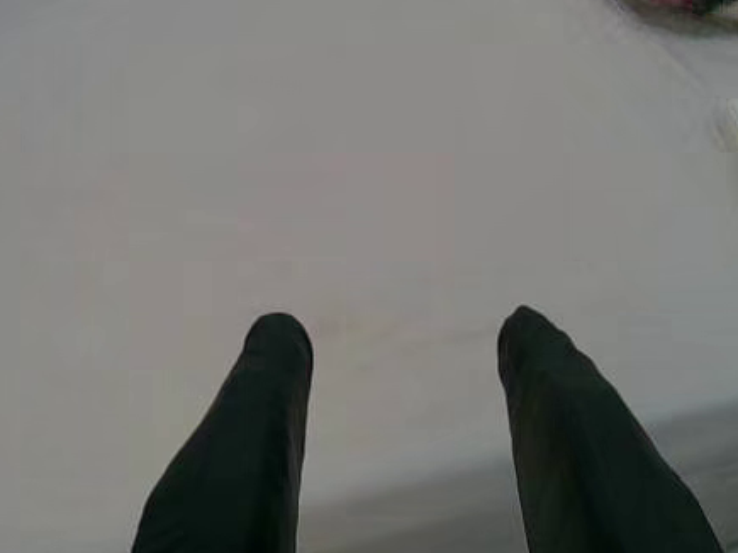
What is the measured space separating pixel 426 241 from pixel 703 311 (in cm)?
18.2

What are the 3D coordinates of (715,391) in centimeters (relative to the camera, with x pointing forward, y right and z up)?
(40.8, 19.9, -6.6)

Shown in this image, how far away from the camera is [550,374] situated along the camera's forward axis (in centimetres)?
8.6

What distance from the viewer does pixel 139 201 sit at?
0.548 metres

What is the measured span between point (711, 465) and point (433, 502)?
0.179 meters

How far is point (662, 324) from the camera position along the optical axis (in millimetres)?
433

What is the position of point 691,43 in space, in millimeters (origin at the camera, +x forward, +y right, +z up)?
(579, 273, 198)

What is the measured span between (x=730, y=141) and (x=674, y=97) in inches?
2.70

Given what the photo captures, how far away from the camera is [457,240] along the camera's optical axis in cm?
49.1

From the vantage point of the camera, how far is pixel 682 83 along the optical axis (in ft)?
1.814

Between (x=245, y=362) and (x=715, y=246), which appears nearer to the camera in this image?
(x=245, y=362)

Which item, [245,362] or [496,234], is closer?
[245,362]

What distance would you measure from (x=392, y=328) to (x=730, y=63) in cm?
36.3

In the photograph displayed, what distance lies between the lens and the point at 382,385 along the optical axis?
43.0 cm

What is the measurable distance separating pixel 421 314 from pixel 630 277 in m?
0.138

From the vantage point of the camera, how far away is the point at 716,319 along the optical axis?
431 millimetres

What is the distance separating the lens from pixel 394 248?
0.493 meters

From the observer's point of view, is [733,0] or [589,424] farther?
[733,0]

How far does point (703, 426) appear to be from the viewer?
415 millimetres

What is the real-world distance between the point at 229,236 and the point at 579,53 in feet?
1.104

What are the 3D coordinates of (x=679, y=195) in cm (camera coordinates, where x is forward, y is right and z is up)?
(48.8, 21.8, 5.7)
